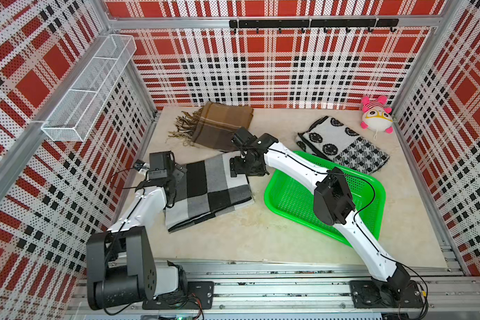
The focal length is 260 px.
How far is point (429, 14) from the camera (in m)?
0.916
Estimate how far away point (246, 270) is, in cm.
82.2
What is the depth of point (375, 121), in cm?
112.4
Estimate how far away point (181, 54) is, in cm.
104.2
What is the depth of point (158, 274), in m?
0.554
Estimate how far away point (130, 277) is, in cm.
42.3
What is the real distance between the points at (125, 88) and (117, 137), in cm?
21.9
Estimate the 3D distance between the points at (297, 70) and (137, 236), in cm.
90.8
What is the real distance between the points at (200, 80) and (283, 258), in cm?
81.0
